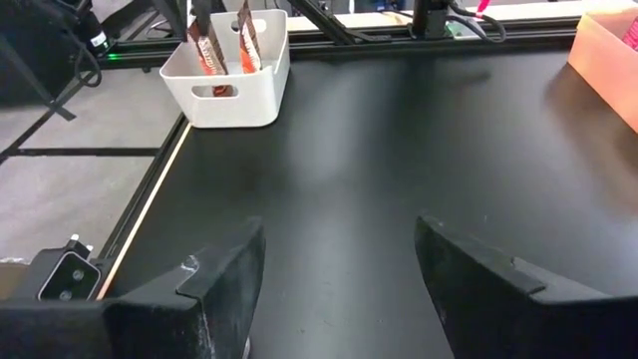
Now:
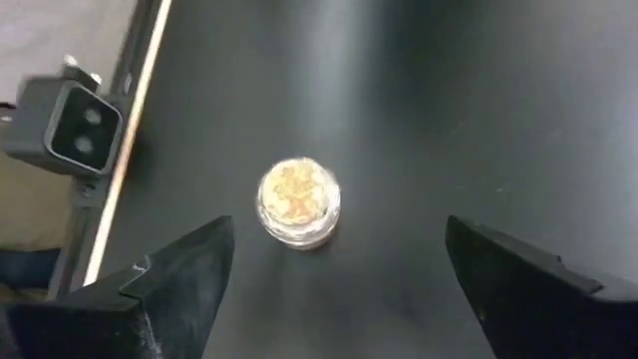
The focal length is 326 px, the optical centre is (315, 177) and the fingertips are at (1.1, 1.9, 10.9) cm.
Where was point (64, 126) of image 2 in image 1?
[53, 281]
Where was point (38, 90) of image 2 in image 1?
[44, 257]
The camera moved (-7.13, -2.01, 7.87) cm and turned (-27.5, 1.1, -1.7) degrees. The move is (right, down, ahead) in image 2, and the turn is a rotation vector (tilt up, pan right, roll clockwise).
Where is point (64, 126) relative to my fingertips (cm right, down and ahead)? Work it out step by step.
Same point in image 1: (53, 281)
Lens distortion: small, but the point shifts too little to triangulate reliably
Estimated depth ≈ 16.7 cm
Right of the camera ≈ -13.1 cm
Down from the camera ≈ -2.7 cm
From the fingertips = (right, down, depth) - fingertips = (-13.1, -2.7, 16.7) - (1.1, 1.9, 10.9) = (-14.2, -4.6, 5.8) cm
Between the fingers? no
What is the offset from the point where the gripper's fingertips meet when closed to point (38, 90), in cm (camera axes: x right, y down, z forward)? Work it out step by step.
Same point in image 1: (44, 257)
Lens distortion: small
Corrected for the turn = (44, 257) rotated by (27.5, -1.1, 1.7) degrees = (32, 89)
Disparity in x = 32 - 38 = -6 px, too small to triangulate
Estimated depth ≈ 16.7 cm
Right of the camera ≈ -14.4 cm
Down from the camera ≈ -4.5 cm
From the fingertips = (right, down, depth) - fingertips = (-14.4, -4.5, 16.7) - (1.1, 1.9, 10.9) = (-15.5, -6.4, 5.8) cm
Between the fingers? no
